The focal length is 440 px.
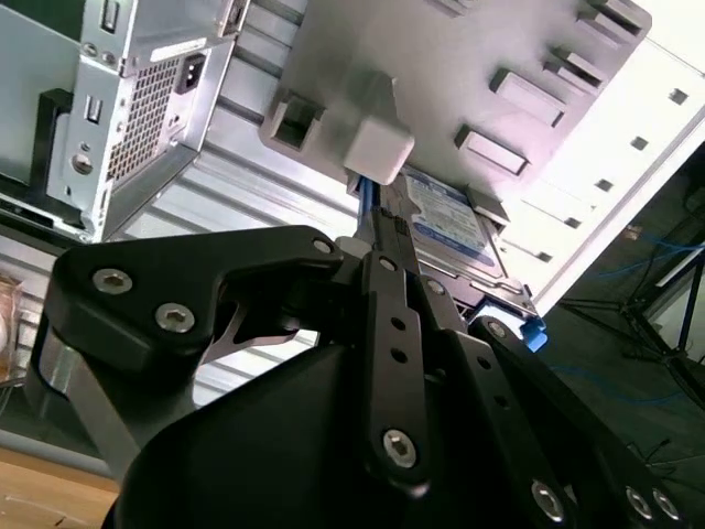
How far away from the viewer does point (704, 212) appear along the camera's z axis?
1.233m

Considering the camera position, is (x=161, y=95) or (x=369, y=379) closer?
(x=369, y=379)

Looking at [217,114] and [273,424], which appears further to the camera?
[217,114]

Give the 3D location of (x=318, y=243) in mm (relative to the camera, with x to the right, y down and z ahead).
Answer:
(-9, -5, 118)

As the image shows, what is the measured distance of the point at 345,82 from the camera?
0.325 m

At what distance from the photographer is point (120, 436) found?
0.067m

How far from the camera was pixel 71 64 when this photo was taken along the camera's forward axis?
0.181 metres

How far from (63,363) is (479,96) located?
0.321m

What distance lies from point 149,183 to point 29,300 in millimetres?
285

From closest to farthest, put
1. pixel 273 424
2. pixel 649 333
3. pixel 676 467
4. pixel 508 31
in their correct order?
1. pixel 273 424
2. pixel 508 31
3. pixel 649 333
4. pixel 676 467

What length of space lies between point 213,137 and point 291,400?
0.326 m

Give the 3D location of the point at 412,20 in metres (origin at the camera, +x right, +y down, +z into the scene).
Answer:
(0.042, -0.168, 0.301)

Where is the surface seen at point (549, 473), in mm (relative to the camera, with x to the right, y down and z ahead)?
(32, 35, 71)

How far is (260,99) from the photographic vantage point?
1.113 feet

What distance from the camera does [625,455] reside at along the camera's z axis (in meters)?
0.088

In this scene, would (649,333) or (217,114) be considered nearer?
(217,114)

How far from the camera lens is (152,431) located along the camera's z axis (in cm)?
6.7

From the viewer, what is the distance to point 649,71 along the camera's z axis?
1.039 feet

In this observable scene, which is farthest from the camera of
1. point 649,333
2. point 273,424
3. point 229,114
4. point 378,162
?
point 649,333

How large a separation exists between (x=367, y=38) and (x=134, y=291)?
29.0 cm

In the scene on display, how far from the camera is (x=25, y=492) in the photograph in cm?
82.9

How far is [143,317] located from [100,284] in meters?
0.010

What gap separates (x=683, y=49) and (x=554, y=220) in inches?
5.90
